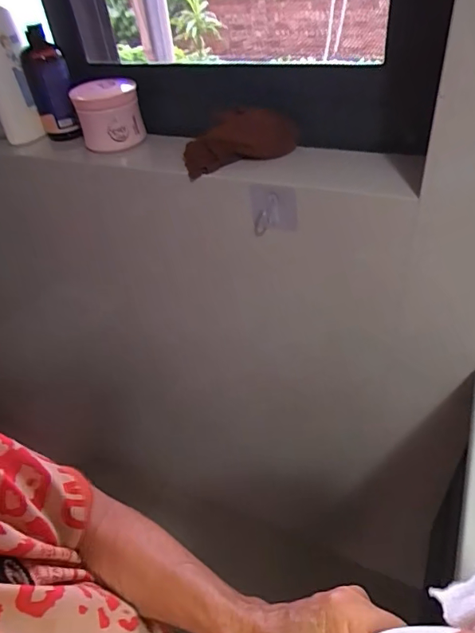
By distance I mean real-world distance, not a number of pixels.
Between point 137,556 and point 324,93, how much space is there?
1.945 feet

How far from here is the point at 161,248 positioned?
0.843 metres

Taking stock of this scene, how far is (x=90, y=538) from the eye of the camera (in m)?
0.353

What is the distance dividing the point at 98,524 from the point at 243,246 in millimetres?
465

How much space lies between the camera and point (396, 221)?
0.566 metres

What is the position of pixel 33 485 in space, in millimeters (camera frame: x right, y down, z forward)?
(-144, 119, 321)

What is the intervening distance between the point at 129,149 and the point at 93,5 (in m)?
0.240

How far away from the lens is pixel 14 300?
1202mm

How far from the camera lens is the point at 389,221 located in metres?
0.567

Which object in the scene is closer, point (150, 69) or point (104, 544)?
point (104, 544)

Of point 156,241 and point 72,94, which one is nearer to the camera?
point 72,94

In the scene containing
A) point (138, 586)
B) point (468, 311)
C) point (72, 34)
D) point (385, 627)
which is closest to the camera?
point (385, 627)

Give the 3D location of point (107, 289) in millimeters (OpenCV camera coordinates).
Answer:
(-298, -61, 1046)

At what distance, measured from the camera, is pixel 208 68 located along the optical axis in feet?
2.136

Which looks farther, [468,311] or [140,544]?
[468,311]

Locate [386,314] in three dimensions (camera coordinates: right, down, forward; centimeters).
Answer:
(22.7, -0.3, 69.3)

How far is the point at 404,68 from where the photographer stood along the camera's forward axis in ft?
1.777

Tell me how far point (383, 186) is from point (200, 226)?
30.4cm

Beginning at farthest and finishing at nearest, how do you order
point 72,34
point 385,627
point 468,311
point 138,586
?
point 72,34 > point 468,311 > point 138,586 > point 385,627

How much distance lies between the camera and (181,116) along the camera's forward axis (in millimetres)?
728

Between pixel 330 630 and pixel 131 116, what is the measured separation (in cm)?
69.5

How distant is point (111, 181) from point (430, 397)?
2.052ft

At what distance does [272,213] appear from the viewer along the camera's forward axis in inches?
24.08
